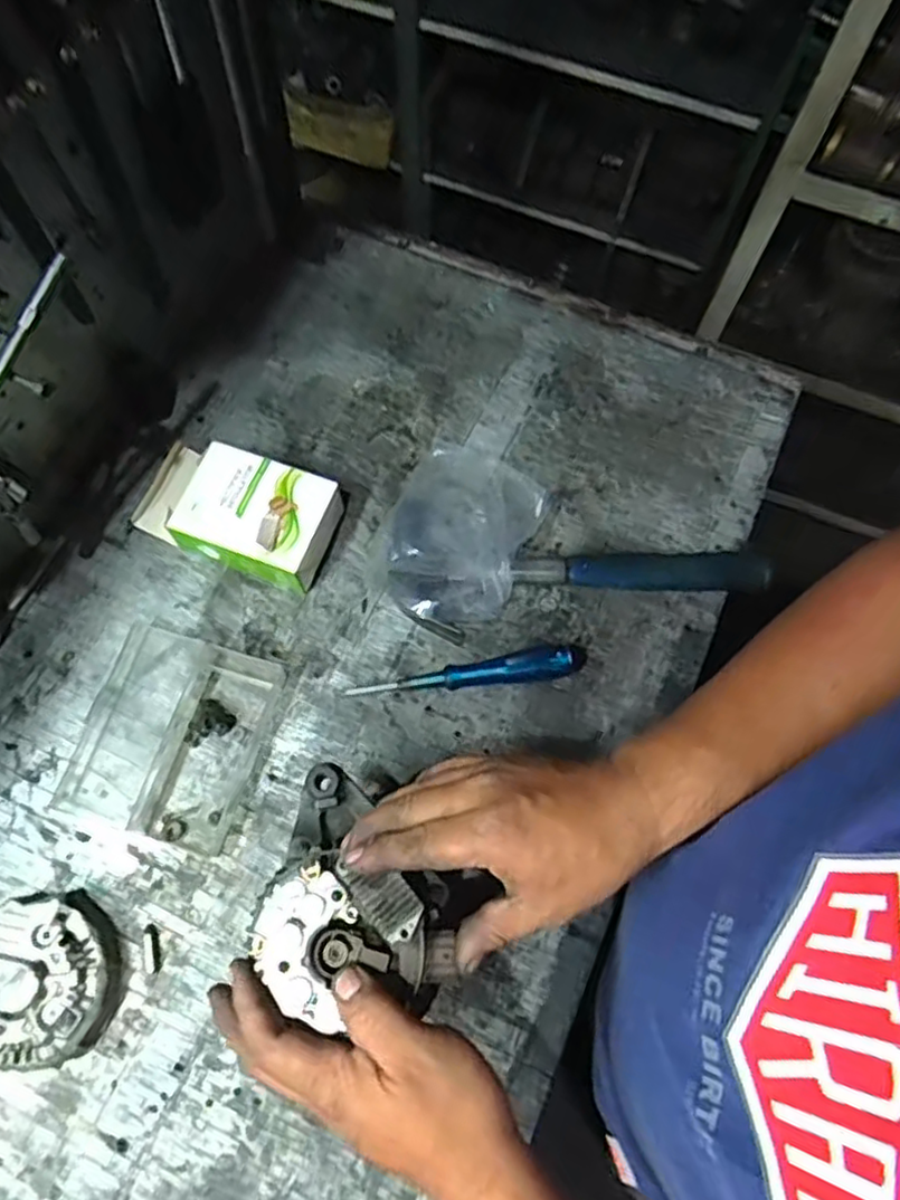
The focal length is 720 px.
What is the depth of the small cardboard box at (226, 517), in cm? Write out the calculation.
Opposite edges: (156, 476), (331, 543)
Actual size across the line of sight ≈ 16.8 cm
Size in pixels = √((331 - 156)² + (543 - 476)²) = 187 px
Distance from the camera = focal length · actual size / size in pixels = 720 · 16.8 / 187 = 64.7 cm
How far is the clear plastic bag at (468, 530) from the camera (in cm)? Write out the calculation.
Opposite edges: (492, 457), (418, 624)
Actual size across the line of sight ≈ 16.1 cm
Size in pixels = √((492 - 418)² + (624 - 457)²) = 183 px
Distance from the camera = focal length · actual size / size in pixels = 720 · 16.1 / 183 = 63.3 cm
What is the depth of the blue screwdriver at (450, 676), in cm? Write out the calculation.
Opposite edges: (345, 691), (583, 664)
Actual size across the line of sight ≈ 20.1 cm
Size in pixels = √((583 - 345)² + (691 - 664)²) = 240 px
Distance from the camera = focal length · actual size / size in pixels = 720 · 20.1 / 240 = 60.3 cm
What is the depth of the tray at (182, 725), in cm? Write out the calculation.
Opposite edges: (205, 641), (140, 835)
Actual size across the line of sight ≈ 16.8 cm
Size in pixels = √((205 - 140)² + (835 - 641)²) = 205 px
Distance from the camera = focal length · actual size / size in pixels = 720 · 16.8 / 205 = 59.0 cm
